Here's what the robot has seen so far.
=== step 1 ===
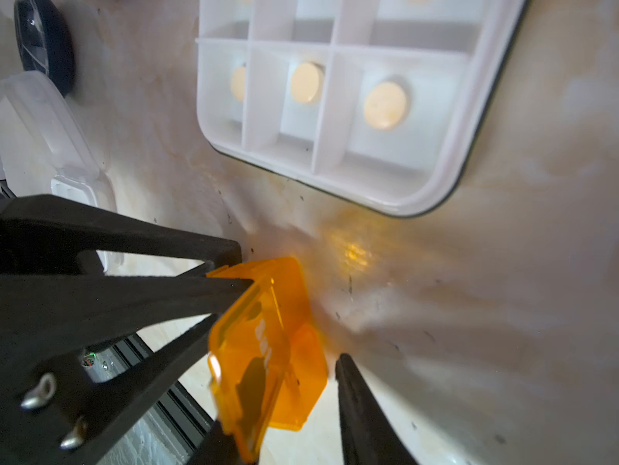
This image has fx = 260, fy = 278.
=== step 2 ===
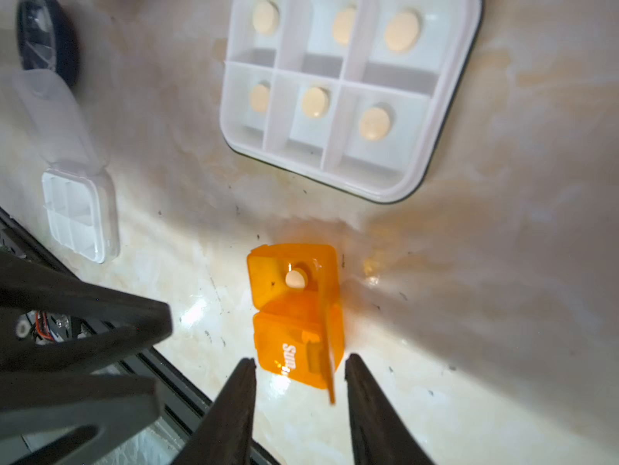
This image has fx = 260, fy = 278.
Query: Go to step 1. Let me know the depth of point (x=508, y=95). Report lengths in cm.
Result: approx. 6 centimeters
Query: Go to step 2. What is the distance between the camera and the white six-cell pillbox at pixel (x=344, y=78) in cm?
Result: approx. 9 centimeters
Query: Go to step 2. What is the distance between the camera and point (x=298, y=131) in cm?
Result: approx. 12 centimeters
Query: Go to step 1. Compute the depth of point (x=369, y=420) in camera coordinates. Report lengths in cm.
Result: approx. 7 centimeters
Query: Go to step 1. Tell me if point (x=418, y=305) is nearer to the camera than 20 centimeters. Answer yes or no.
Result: yes
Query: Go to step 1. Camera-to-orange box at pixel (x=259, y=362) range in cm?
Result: approx. 8 centimeters
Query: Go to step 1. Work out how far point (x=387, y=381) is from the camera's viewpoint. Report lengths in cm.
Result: approx. 10 centimeters
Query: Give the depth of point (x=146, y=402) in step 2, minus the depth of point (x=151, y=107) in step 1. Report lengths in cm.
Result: -7 centimeters
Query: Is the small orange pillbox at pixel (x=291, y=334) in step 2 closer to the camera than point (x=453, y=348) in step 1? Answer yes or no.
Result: no
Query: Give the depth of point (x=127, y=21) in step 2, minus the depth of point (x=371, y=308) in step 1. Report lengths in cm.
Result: 7 centimeters
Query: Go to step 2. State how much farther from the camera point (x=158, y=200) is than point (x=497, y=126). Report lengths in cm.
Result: approx. 10 centimeters
